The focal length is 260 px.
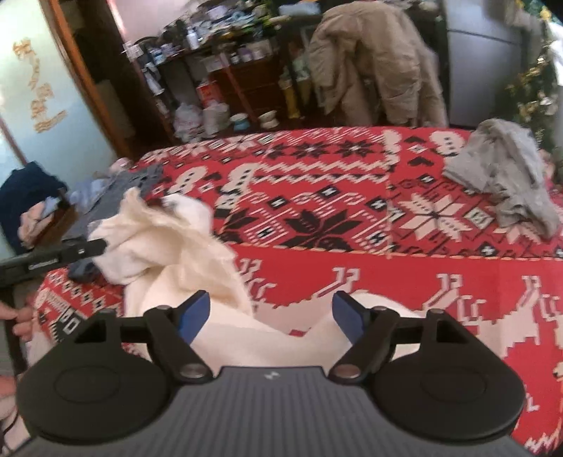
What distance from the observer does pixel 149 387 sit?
0.149ft

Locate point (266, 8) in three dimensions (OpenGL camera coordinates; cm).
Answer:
(-3.3, 150.6, -127.6)

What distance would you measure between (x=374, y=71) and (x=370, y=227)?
893 mm

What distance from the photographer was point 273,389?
4.9cm

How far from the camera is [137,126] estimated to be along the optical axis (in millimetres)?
2604

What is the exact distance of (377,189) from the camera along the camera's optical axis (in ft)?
1.120

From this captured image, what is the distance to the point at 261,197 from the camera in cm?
39.7

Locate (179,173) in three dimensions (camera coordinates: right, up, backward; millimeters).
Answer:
(-200, 125, -533)

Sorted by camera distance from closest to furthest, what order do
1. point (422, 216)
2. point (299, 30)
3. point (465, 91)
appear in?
point (422, 216) → point (465, 91) → point (299, 30)

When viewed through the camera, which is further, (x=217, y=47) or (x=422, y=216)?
(x=217, y=47)

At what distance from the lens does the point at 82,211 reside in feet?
3.841

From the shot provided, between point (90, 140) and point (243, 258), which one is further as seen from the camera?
point (90, 140)

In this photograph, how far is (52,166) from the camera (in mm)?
1188

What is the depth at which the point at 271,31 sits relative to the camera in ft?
4.281

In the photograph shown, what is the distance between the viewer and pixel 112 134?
5.181 ft

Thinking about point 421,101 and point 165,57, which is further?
point 165,57

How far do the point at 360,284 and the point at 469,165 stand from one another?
0.264 metres

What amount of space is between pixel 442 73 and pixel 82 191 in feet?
7.313

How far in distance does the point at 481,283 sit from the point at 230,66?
6.358 feet

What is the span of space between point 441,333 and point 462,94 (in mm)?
1660

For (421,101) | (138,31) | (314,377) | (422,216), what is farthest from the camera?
(138,31)

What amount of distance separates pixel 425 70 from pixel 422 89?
0.089m

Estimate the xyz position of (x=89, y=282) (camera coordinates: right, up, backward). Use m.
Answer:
(-0.317, -0.090, -0.368)
